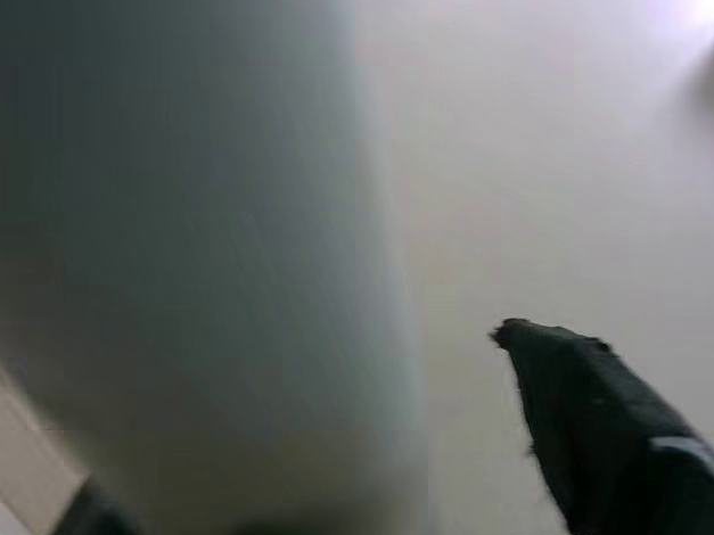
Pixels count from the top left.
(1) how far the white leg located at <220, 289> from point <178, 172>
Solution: roughly 0.015 meters
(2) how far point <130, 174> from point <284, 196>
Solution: roughly 0.019 meters
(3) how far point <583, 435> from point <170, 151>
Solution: roughly 0.074 meters
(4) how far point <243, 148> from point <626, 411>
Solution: roughly 0.065 meters
